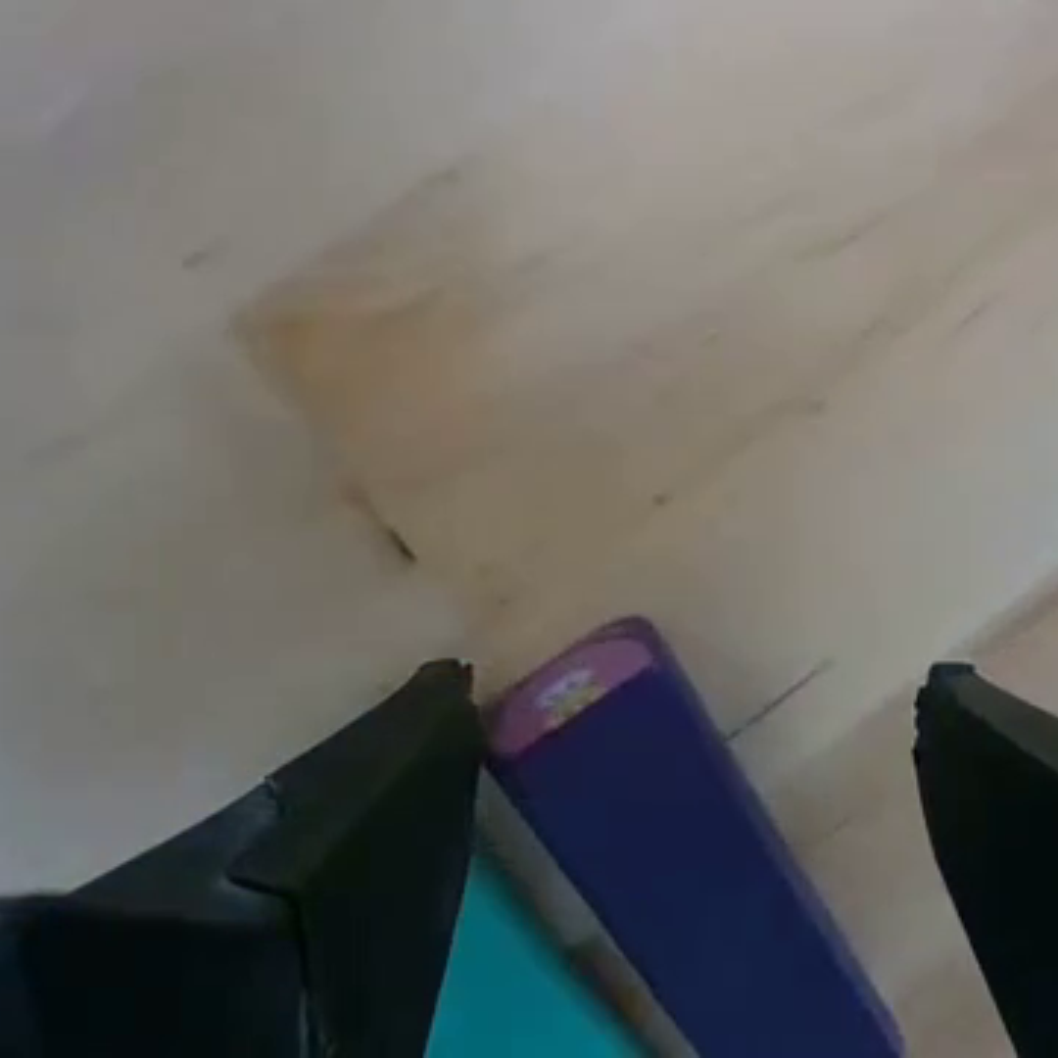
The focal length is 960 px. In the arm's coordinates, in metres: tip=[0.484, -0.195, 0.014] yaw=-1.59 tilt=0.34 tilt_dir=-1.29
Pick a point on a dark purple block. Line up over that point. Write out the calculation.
Dark purple block: pixel (615, 765)
Where the gripper would land: (688, 690)
Error right in the image: about -0.009 m
Error up in the image: about -0.007 m
Image right, in the arm's axes = (cos(yaw), sin(yaw)) = (cos(-1.59), sin(-1.59)) = (-0.019, -1.000)
Image up, in the arm's axes = (-sin(yaw), cos(yaw)) = (1.000, -0.019)
Move = error right * image right + error up * image up = -0.009 * (-0.019, -1.000) + (-0.007) * (1.000, -0.019) = (-0.007, 0.009) m
New position = tip + move = (0.484, -0.195) + (-0.007, 0.009) = (0.477, -0.186) m
Distance to move = sqrt((-0.007)^2 + 0.009^2) = 0.011 m
Lined up to begin with (within 0.02 m)? 0.011 < 0.02, so yes
